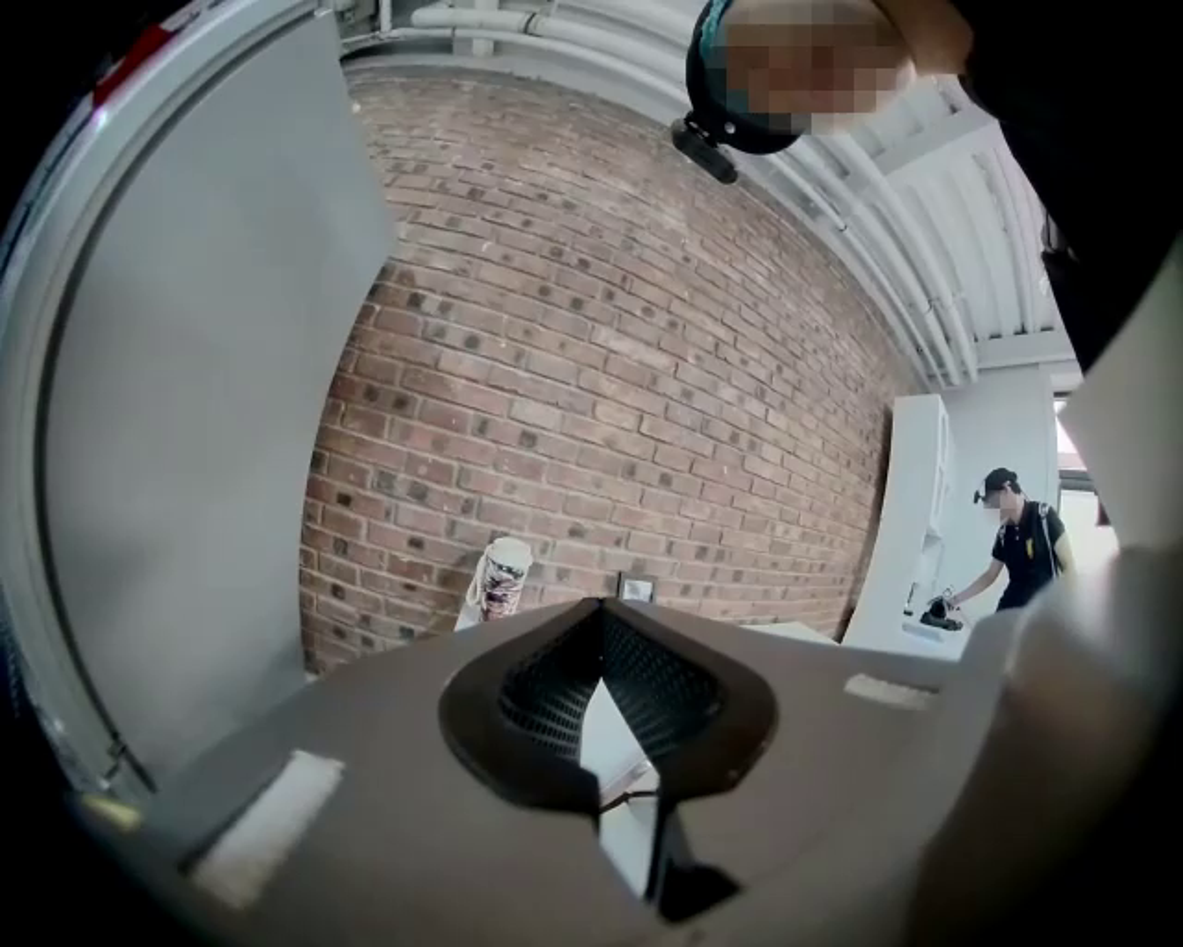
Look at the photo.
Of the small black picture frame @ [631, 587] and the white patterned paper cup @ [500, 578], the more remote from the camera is the small black picture frame.
